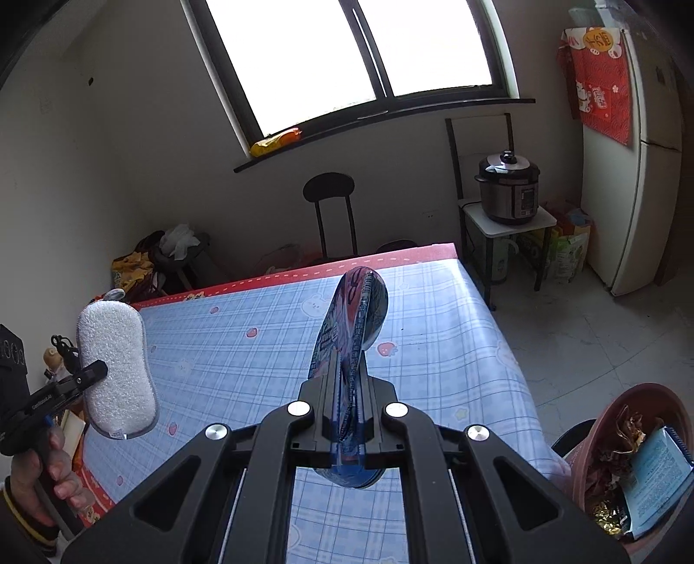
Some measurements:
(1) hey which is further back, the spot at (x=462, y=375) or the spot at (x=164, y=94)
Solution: spot at (x=164, y=94)
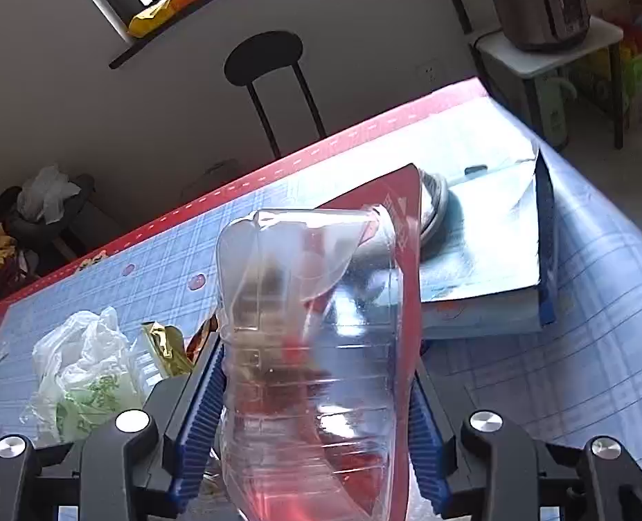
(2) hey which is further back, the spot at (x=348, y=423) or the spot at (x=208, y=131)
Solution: spot at (x=208, y=131)
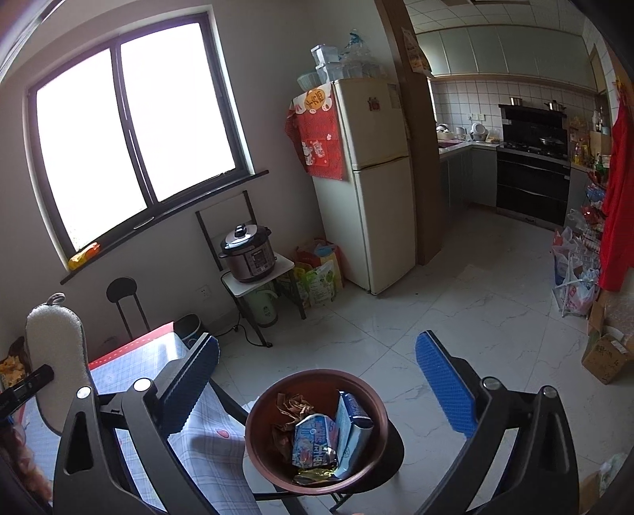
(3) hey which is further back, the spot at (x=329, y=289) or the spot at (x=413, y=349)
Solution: spot at (x=329, y=289)
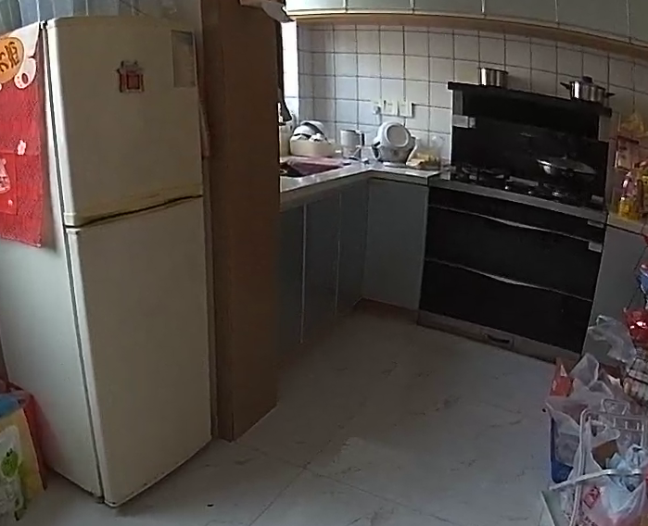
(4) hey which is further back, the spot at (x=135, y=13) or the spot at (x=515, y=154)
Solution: spot at (x=515, y=154)
